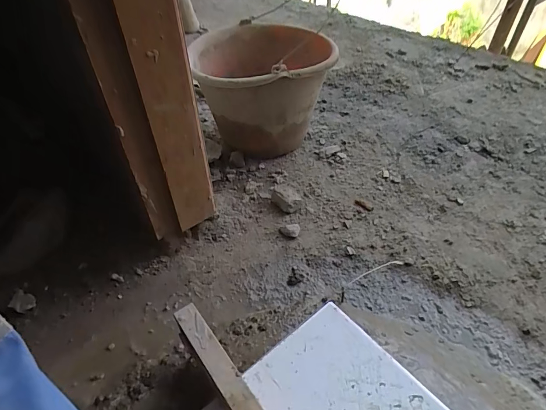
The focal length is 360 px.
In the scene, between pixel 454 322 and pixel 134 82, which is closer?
pixel 134 82

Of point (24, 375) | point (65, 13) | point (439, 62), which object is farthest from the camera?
point (439, 62)

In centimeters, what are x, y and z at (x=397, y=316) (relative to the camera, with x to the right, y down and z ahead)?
(17.2, 15.5, 50.2)

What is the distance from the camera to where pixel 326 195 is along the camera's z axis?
0.67m

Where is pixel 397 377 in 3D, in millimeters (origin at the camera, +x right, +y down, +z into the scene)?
(139, 193, 406)

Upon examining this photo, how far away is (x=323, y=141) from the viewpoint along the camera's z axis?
0.79 meters

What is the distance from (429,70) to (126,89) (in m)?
0.89

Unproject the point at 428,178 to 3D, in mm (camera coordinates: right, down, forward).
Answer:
(302, -52, 706)

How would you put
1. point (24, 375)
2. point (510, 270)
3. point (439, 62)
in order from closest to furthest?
1. point (24, 375)
2. point (510, 270)
3. point (439, 62)

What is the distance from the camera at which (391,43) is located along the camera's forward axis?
3.800 ft

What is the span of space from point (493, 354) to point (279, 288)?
0.29 meters

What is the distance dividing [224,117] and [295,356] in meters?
0.43

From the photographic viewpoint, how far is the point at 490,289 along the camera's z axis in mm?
528

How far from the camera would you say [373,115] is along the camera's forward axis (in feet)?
2.85

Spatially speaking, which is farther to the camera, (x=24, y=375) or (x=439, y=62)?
(x=439, y=62)

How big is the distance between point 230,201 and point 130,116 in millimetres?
285

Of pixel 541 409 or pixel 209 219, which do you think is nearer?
pixel 541 409

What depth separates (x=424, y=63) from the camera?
3.364 feet

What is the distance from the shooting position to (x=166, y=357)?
46.2cm

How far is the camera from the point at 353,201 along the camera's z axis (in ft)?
2.17

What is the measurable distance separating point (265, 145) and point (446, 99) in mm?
513

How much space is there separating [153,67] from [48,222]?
429mm

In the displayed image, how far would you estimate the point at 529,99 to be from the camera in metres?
0.90
